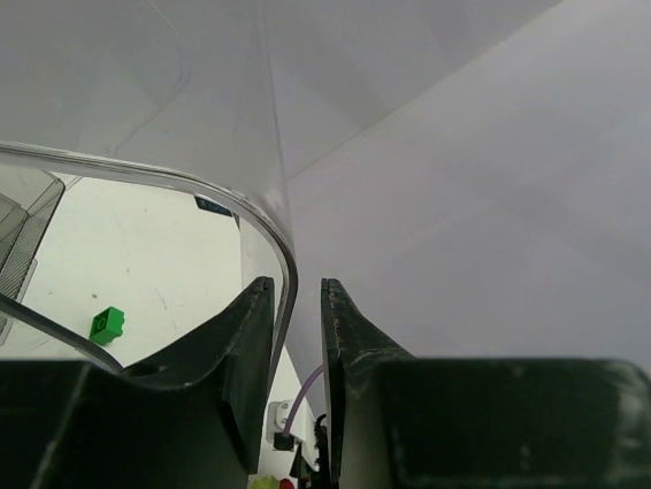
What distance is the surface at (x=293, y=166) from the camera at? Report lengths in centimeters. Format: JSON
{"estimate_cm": 92.3}
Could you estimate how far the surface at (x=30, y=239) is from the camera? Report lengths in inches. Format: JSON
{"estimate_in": 13.8}
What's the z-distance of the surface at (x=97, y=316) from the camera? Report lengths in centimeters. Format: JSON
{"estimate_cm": 52.2}
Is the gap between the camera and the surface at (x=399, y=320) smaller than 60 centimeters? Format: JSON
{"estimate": false}
